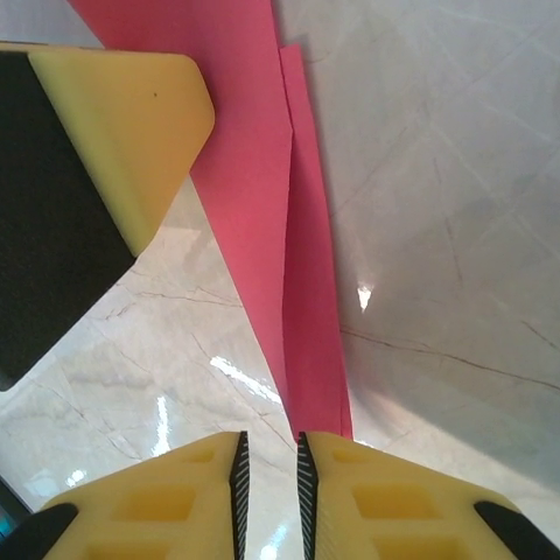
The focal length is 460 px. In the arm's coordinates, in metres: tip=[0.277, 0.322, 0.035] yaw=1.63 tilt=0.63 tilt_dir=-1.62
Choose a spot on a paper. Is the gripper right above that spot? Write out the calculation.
Paper: pixel (240, 174)
Spot straight below the gripper: (328, 397)
Error right in the image ≈ -0.024 m
Error up in the image ≈ 0.051 m
Image right, in the arm's axes = (cos(yaw), sin(yaw)) = (cos(1.63), sin(1.63)) = (-0.059, 0.998)
Image up, in the arm's axes = (-sin(yaw), cos(yaw)) = (-0.998, -0.059)
Move = error right * image right + error up * image up = -0.024 * (-0.059, 0.998) + 0.051 * (-0.998, -0.059) = (-0.049, -0.027) m
New position = tip + move = (0.277, 0.322) + (-0.049, -0.027) = (0.228, 0.295) m
Distance to move = sqrt((-0.049)^2 + (-0.027)^2) = 0.056 m
Lined up (within 0.02 m)? 0.056 >= 0.02, so no
